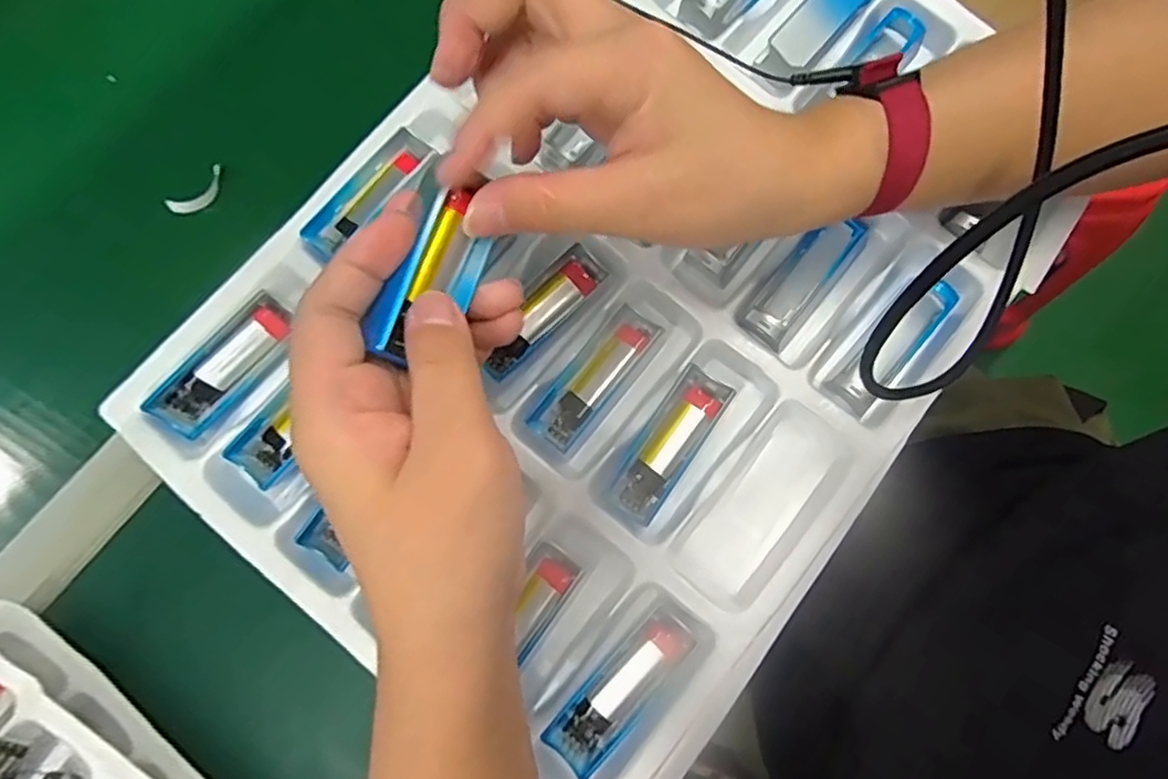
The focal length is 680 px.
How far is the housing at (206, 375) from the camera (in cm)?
34.2
